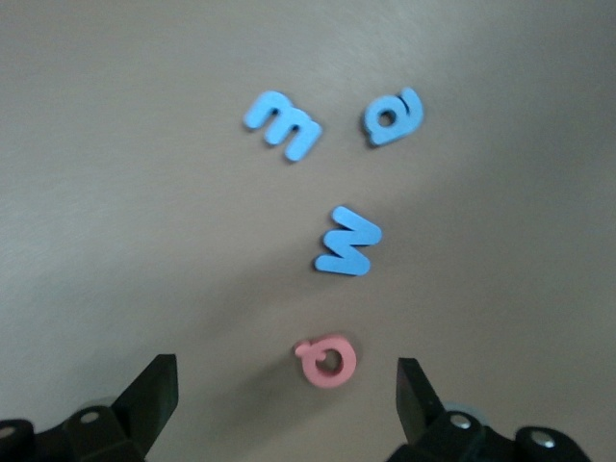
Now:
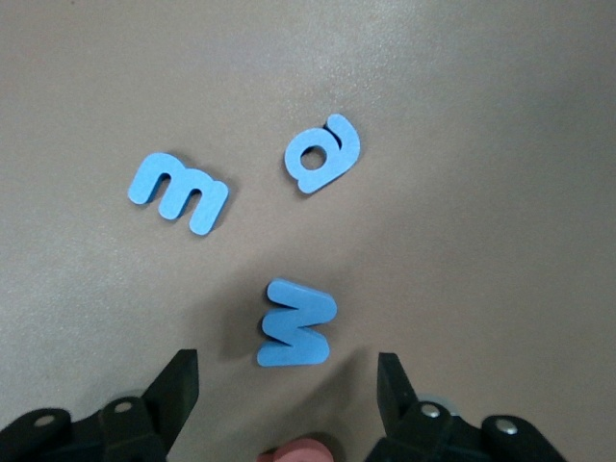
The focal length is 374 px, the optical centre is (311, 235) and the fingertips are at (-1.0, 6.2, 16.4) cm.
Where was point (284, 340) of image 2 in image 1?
[338, 253]
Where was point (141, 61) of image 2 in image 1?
[272, 18]
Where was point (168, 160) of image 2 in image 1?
[279, 98]
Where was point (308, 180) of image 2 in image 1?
[379, 134]
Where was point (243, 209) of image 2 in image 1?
[327, 147]
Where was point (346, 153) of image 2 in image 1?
[410, 120]
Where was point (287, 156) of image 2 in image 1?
[367, 113]
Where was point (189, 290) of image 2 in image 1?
[274, 202]
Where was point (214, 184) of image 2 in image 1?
[310, 123]
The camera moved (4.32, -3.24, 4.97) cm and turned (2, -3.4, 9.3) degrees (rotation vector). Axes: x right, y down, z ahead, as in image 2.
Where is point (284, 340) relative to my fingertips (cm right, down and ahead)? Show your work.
Match in image 1: (338, 253)
Lens distortion: small
Corrected for the turn = (338, 253) rotated by (-2, 3.4, -9.3) degrees = (364, 260)
Shift in x = 364 - 284 = 80 px
Pixels from centre = 364 - 311 = 53 px
Depth = (focal length · move right - pixels from centre · move ahead) / shift = (374 · 4.32 - 53 · 4.97) / 80 = (1615.68 - 263.41) / 80 = 1352.27 / 80 = 16.9 cm
Right of the camera = (x - centre x) · depth / focal length = (284 - 311) · 16.9 / 374 = -1.2 cm
Down from the camera = (y - centre y) · depth / focal length = (340 - 235) · 16.9 / 374 = 4.7 cm
From the fingertips = (right, down, depth) - fingertips = (-1.2, 4.7, 16.9) - (-1.0, 6.2, 16.4) = (-0.2, -1.5, 0.5) cm
Between the fingers? maybe
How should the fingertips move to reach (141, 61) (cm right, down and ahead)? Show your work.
Match in image 1: (272, 18)
Lens distortion: small
Corrected for the turn = (272, 18) rotated by (-2, 3.4, -9.3) degrees = (262, 44)
Shift in x = 262 - 141 = 121 px
Pixels from centre = 262 - 311 = -49 px
Depth = (focal length · move right - pixels from centre · move ahead) / shift = (374 · 4.32 - (-49) · 4.97) / 121 = (1615.68 - (-243.53)) / 121 = 1859.21 / 121 = 15.4 cm
Right of the camera = (x - centre x) · depth / focal length = (141 - 311) · 15.4 / 374 = -7.0 cm
Down from the camera = (y - centre y) · depth / focal length = (61 - 235) · 15.4 / 374 = -7.2 cm
From the fingertips = (right, down, depth) - fingertips = (-7.0, -7.2, 15.4) - (-1.0, 6.2, 16.4) = (-6.0, -13.4, -1.0) cm
Between the fingers? no
